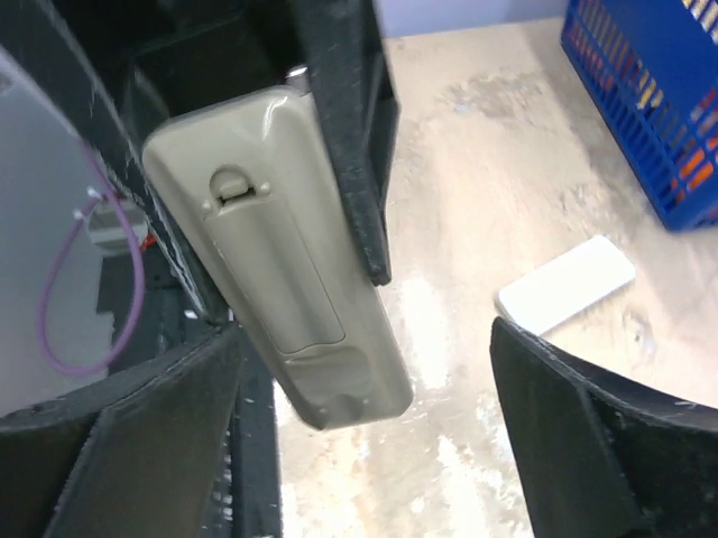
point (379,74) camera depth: 5.9 inches.
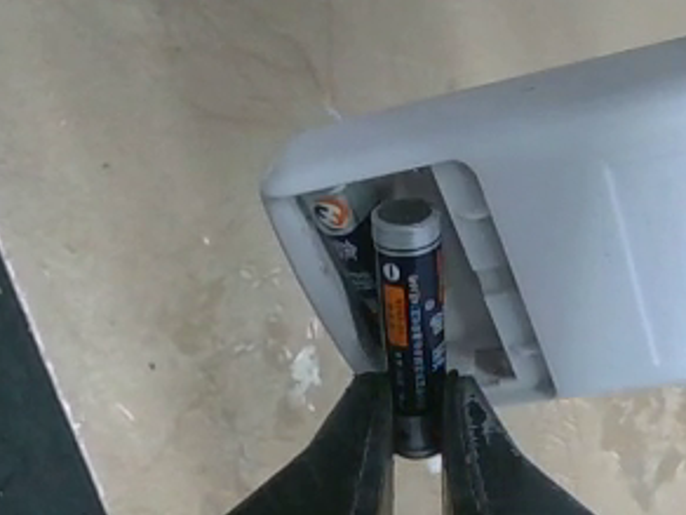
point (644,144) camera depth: 4.3 inches.
